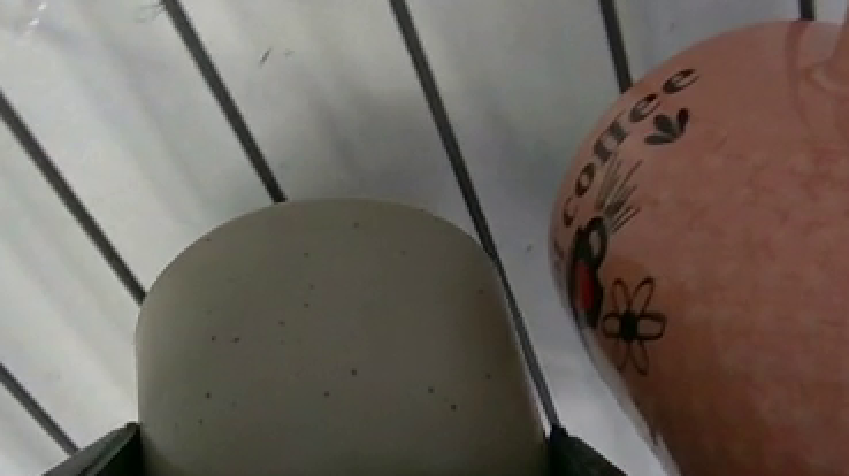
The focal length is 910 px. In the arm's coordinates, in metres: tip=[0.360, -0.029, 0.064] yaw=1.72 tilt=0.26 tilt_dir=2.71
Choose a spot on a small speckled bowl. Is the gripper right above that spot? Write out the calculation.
Small speckled bowl: at (346, 449)
Spot straight below the gripper: (344, 452)
Offset right in the picture ≈ -0.003 m
Offset up in the picture ≈ 0.024 m
Picture right, in the arm's axes = (cos(yaw), sin(yaw)) = (cos(1.72), sin(1.72)) = (-0.149, 0.989)
Picture up, in the arm's axes = (-sin(yaw), cos(yaw)) = (-0.989, -0.149)
Move = offset right * picture right + offset up * picture up = -0.003 * (-0.149, 0.989) + 0.024 * (-0.989, -0.149) = (-0.023, -0.007) m
New position = tip + move = (0.360, -0.029) + (-0.023, -0.007) = (0.337, -0.036) m
Length of the move = sqrt((-0.023)^2 + (-0.007)^2) = 0.024 m
Lined up (within 0.02 m)? 0.024 >= 0.02, so no
